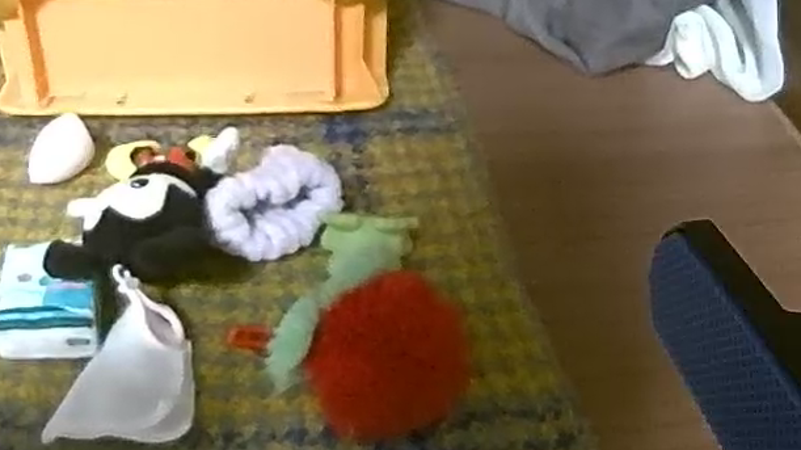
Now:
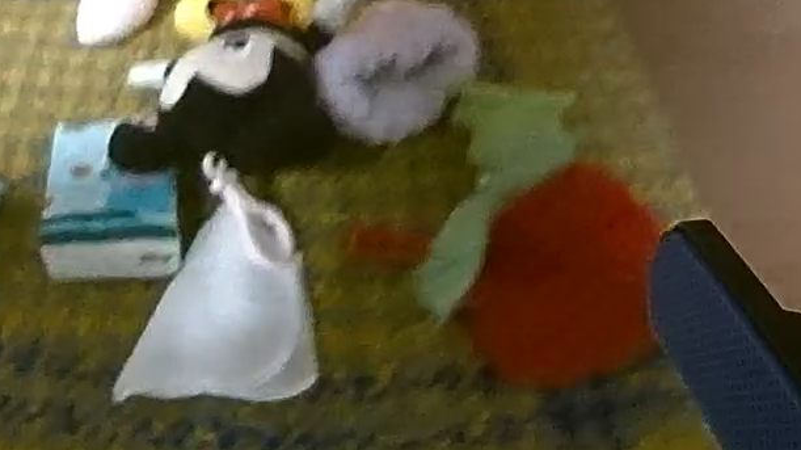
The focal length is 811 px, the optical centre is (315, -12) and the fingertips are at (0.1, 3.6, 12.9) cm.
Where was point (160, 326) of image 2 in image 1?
[79, 390]
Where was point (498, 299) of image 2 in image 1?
[326, 374]
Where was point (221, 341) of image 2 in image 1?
[122, 400]
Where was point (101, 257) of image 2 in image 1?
[37, 340]
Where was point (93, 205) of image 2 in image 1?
[32, 302]
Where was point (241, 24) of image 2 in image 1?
[150, 167]
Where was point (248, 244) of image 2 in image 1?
[146, 331]
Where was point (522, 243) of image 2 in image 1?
[341, 329]
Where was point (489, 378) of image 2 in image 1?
[329, 435]
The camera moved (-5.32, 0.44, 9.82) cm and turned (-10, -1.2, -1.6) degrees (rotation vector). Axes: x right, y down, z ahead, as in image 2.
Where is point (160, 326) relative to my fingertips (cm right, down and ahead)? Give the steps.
Same point in image 1: (79, 390)
Lens distortion: too large to triangulate
Estimated depth ~ 26.6 cm
Right of the camera ~ -5.5 cm
Down from the camera ~ 11.9 cm
Offset = (right, down, depth) - fingertips = (-5.5, 11.9, 26.6) - (0.1, 3.6, 12.9) = (-5.6, 8.3, 13.7) cm
Is that point where the fingertips would close? no
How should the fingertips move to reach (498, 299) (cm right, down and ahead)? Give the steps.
Same point in image 1: (326, 374)
Lens distortion: too large to triangulate
Estimated depth ~ 24.6 cm
Right of the camera ~ 6.0 cm
Down from the camera ~ 10.1 cm
Offset = (right, down, depth) - fingertips = (6.0, 10.1, 24.6) - (0.1, 3.6, 12.9) = (5.9, 6.5, 11.7) cm
Is that point where the fingertips would close? no
